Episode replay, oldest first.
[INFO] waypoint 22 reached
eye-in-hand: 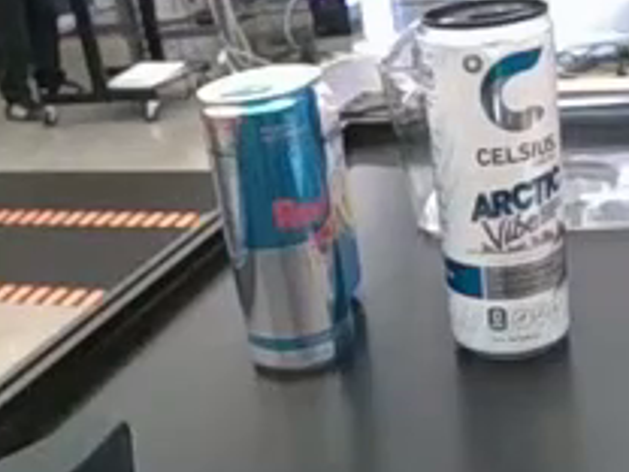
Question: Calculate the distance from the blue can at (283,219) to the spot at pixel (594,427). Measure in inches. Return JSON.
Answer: {"answer_in": 6.5}

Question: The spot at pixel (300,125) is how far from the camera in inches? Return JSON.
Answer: {"answer_in": 17.4}

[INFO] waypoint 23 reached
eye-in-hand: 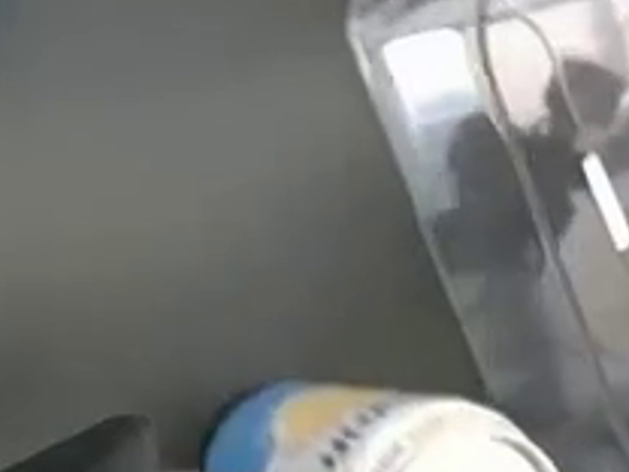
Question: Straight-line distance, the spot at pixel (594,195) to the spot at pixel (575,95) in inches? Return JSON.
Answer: {"answer_in": 1.6}

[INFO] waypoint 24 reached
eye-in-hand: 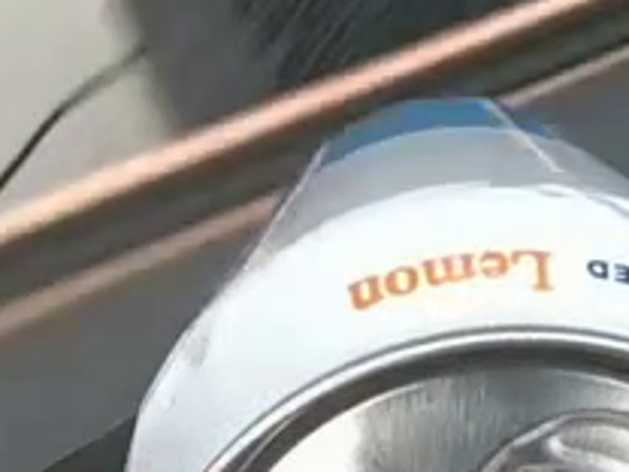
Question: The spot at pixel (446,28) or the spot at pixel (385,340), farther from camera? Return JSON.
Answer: {"answer": "spot at pixel (446,28)"}

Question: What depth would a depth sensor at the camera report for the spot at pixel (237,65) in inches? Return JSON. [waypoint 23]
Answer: {"answer_in": 13.6}

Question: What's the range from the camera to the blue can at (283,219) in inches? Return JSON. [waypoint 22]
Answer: {"answer_in": 17.7}

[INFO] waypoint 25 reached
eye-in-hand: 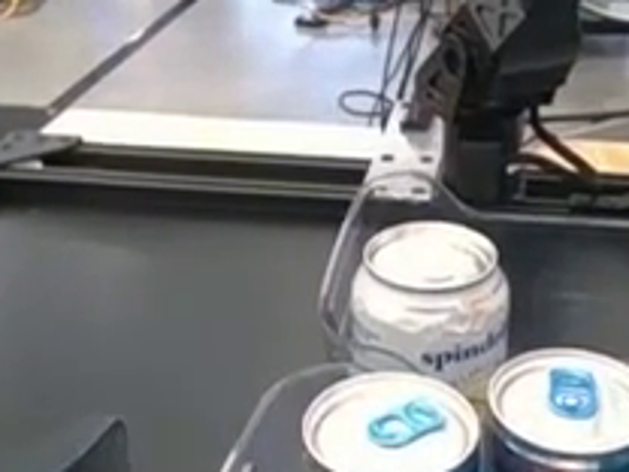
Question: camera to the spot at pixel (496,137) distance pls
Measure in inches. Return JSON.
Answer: {"answer_in": 26.7}

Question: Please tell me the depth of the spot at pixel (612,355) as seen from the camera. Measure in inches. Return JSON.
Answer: {"answer_in": 21.8}

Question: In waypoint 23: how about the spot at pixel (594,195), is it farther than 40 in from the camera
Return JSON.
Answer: {"answer": false}

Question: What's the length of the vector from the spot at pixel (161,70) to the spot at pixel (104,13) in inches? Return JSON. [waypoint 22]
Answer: {"answer_in": 16.5}

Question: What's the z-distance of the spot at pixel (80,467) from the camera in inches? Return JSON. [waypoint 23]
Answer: {"answer_in": 3.6}

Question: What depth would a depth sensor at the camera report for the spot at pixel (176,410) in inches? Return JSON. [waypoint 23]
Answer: {"answer_in": 12.9}

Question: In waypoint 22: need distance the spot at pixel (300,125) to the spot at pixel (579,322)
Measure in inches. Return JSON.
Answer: {"answer_in": 6.5}

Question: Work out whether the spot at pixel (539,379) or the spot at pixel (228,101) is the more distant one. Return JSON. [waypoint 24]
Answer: {"answer": "spot at pixel (228,101)"}

